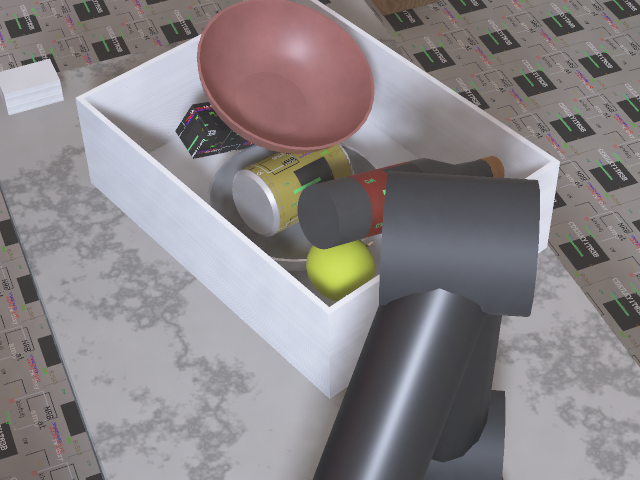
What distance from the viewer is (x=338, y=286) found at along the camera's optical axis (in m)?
1.25

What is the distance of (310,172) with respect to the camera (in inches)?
53.11

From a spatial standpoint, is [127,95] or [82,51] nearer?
[127,95]

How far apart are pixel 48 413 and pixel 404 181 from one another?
4.886 ft

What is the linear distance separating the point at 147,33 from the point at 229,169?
5.324ft

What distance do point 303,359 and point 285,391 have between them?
35mm

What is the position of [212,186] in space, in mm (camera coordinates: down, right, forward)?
(-56, -112, 1381)

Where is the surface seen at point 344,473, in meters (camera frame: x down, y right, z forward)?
(0.151, 0.016, 0.860)

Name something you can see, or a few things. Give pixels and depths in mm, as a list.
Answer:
- block [30, 87]: 1535 mm
- can [282, 186]: 1329 mm

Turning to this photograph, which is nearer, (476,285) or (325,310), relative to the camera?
(476,285)

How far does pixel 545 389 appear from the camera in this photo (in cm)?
125.3

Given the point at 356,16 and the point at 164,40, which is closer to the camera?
the point at 356,16

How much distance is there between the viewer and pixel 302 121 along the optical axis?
139.7 centimetres

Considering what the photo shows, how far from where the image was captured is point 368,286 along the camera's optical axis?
1.19m

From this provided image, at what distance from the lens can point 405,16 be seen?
2.99m

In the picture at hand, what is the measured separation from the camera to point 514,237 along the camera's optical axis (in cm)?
83.3

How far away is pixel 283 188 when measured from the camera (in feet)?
4.36

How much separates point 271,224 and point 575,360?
1.076 feet
